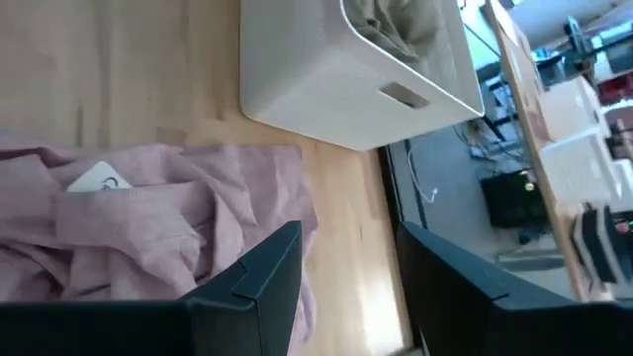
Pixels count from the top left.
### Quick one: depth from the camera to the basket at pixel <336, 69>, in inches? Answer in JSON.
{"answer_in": 12.9}

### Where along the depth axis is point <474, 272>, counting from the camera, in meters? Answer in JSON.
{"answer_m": 0.069}

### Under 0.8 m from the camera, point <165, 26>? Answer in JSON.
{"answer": true}

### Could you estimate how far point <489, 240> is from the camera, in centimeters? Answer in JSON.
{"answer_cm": 324.1}

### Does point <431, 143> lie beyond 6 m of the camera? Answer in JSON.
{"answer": false}

